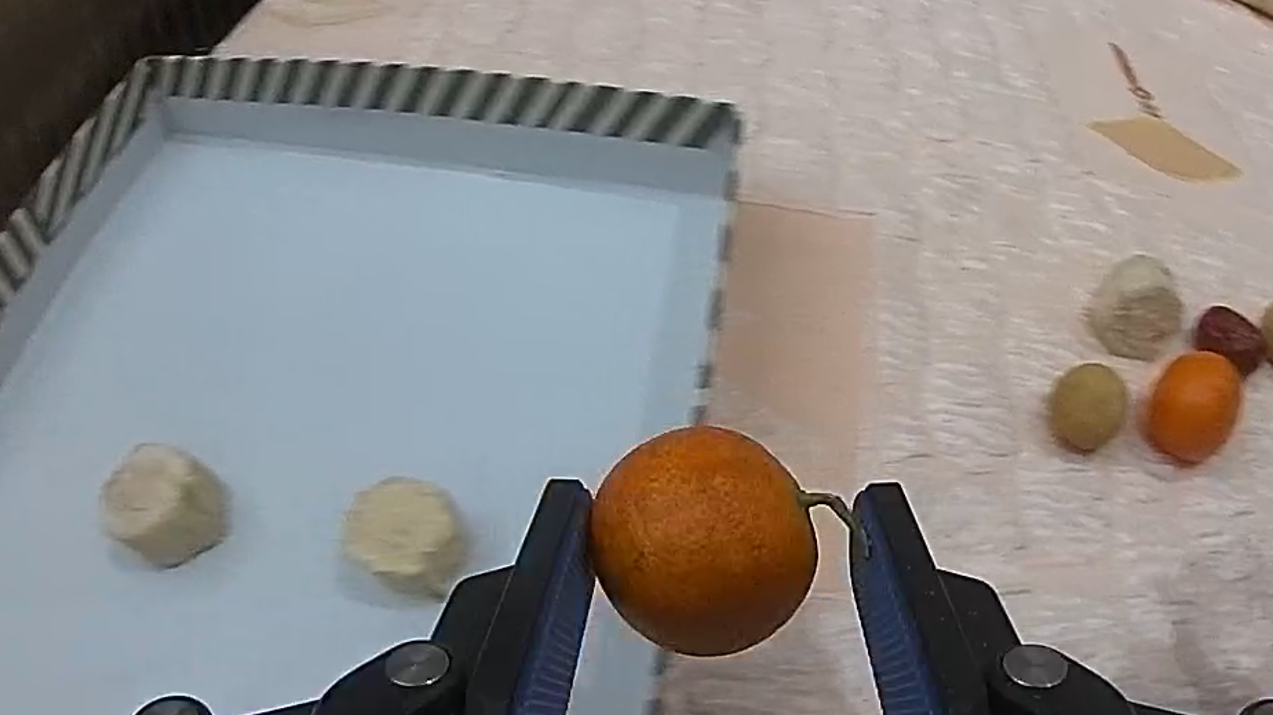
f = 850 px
Q: In standard image coordinates, where y grows downward, which of the fruit group near (1086, 411) or the beige round chunk near (404, 536) has the larger y value?
A: the beige round chunk
Q: Wedging a spacer between the beige round chunk near (404, 536) and the orange fruit near (703, 536), should it be placed just left or right of the orange fruit near (703, 536) in the image?
A: left
Q: If you cut the picture in two and binned the half with the fruit group near (1086, 411), which half, right or left, did you bin?
A: right
Q: If the orange fruit near (703, 536) were moved slightly leftward in the frame, would it get farther from the beige round chunk near (404, 536) in the image?
A: no
